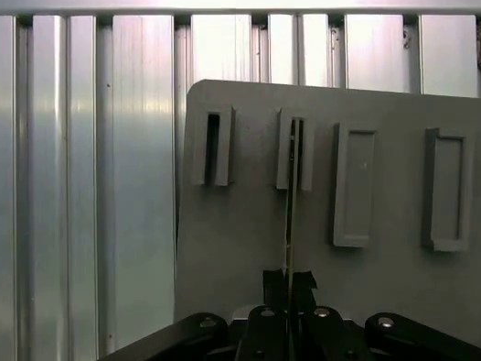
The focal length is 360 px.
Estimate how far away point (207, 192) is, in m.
0.18
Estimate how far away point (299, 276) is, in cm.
15.4
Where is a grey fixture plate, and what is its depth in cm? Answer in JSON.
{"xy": [408, 231], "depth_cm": 17.8}
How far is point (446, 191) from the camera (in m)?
0.17
